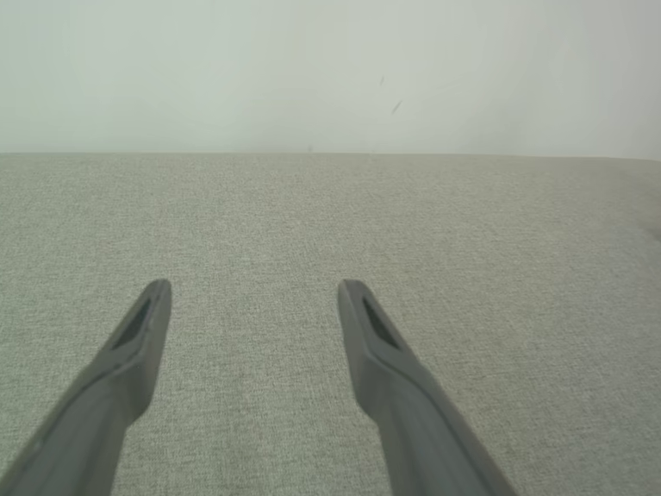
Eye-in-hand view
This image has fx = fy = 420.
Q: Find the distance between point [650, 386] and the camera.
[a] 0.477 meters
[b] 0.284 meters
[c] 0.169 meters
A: [b] 0.284 meters
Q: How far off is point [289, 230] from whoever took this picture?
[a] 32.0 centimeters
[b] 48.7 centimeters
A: [a] 32.0 centimeters
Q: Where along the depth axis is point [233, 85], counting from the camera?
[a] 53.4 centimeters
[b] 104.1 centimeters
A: [a] 53.4 centimeters
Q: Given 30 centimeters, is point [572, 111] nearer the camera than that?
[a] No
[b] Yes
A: [a] No
